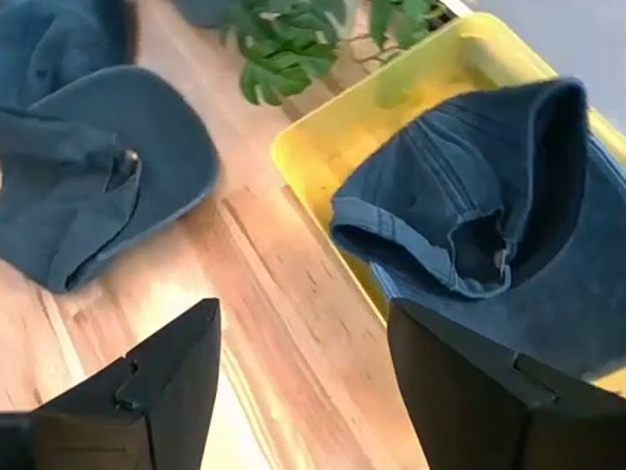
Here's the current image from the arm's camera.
* **less depth (the plant near [301, 36] vs the bin near [370, 134]):** plant
* **the plant near [301, 36] ↔ the bin near [370, 134] distance (mm):** 97
* **distance camera to pixel [74, 116] (mm):** 384
* **pixel [452, 122] depth (from camera) (mm):** 353
* **more distant: pixel [293, 236] or pixel [561, 366]:** pixel [293, 236]
* **depth to pixel [459, 57] (mm):** 367
* **pixel [480, 285] distance to camera (mm):** 318
